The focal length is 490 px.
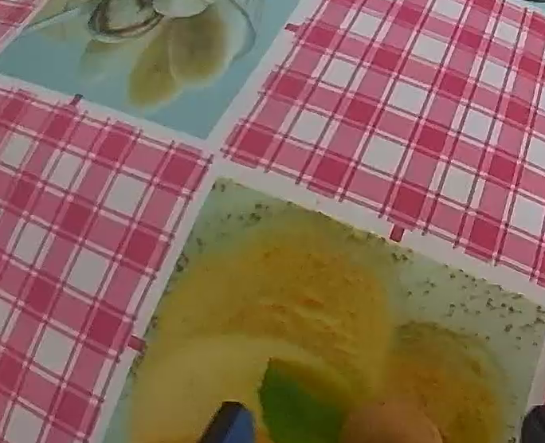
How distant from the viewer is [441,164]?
5.93 inches

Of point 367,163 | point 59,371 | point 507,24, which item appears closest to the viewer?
point 59,371

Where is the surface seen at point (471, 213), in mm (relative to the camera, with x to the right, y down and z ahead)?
(62, -3, 144)

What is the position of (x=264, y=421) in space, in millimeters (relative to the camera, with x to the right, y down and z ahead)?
(-4, 53, 124)

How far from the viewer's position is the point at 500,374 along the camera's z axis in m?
0.124

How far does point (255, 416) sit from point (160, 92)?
11.0 cm

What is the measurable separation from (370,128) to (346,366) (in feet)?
0.250

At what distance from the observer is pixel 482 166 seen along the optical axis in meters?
0.150

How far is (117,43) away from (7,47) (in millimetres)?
56

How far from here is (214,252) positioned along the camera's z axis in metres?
0.142

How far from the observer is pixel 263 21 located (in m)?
0.175

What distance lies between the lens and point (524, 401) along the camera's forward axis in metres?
0.121

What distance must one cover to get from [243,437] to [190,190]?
0.078m

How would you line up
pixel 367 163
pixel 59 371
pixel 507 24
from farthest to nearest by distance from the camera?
pixel 507 24 > pixel 367 163 > pixel 59 371

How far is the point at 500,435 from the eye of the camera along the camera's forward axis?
118 millimetres

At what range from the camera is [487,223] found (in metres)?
0.142

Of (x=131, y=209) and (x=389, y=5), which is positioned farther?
(x=389, y=5)

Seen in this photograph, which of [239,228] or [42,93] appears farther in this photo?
[42,93]

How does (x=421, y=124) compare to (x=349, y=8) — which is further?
(x=349, y=8)

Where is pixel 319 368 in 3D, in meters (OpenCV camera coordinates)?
(0.012, 0.040, 0.128)

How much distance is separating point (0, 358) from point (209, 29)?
0.438 ft

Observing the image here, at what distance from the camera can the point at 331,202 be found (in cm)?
14.6
